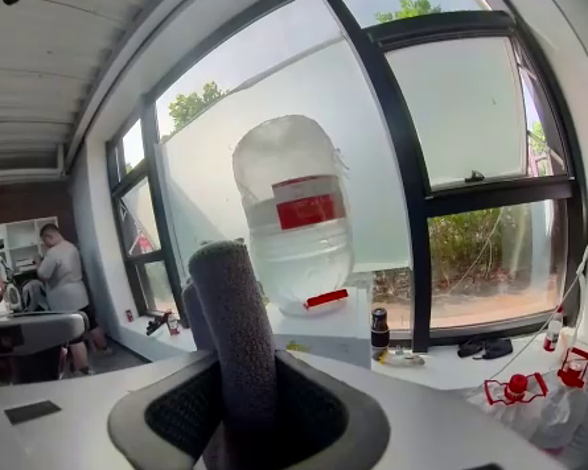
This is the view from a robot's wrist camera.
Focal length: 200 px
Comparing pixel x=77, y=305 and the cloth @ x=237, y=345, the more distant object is pixel x=77, y=305.
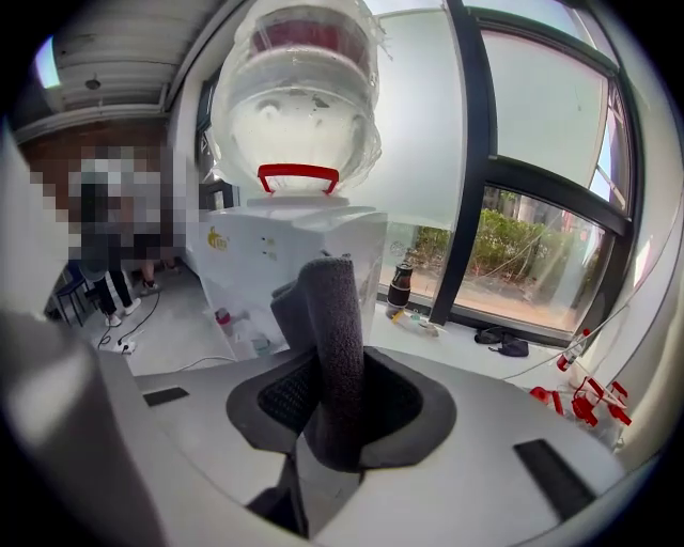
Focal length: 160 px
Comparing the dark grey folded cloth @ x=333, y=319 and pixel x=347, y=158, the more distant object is pixel x=347, y=158.
